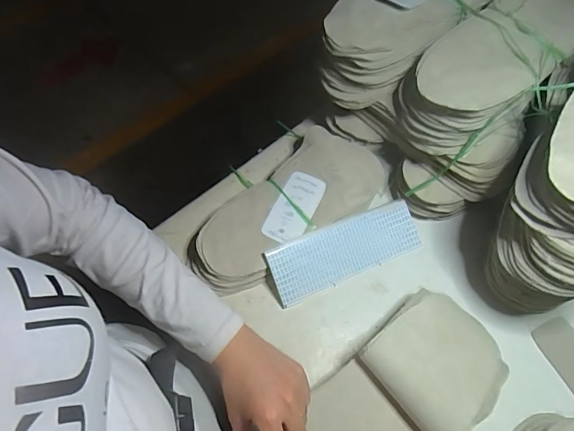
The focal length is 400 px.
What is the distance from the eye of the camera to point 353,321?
1.596 ft

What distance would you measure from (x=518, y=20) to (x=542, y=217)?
0.258 m

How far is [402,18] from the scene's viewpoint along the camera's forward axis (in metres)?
0.448

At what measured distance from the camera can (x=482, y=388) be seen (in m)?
0.396

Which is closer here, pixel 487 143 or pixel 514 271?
pixel 514 271

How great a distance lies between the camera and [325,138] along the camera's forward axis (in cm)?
54.9

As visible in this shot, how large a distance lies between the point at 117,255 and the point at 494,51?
17.66 inches

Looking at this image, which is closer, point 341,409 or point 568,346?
point 341,409

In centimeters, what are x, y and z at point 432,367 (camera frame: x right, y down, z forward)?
(14.4, 15.1, 39.8)

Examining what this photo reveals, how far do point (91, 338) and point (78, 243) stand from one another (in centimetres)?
18.6

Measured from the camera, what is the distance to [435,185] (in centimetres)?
50.9

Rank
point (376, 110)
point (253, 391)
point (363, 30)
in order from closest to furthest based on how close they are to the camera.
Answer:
point (253, 391) < point (363, 30) < point (376, 110)

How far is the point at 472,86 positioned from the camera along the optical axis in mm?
419

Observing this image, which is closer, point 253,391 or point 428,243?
point 253,391

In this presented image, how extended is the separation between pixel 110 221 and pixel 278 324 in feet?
0.742

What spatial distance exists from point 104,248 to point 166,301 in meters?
0.077

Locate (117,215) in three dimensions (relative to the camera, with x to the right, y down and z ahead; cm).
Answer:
(-17.0, 0.0, 40.0)

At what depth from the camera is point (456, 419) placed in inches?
14.74

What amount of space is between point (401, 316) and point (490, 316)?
14.8cm

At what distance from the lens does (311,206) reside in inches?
20.68

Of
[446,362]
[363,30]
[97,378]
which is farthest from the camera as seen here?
[363,30]

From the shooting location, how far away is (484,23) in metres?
0.451

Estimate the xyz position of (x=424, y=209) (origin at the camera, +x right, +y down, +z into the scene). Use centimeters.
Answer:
(18.1, -0.8, 52.7)
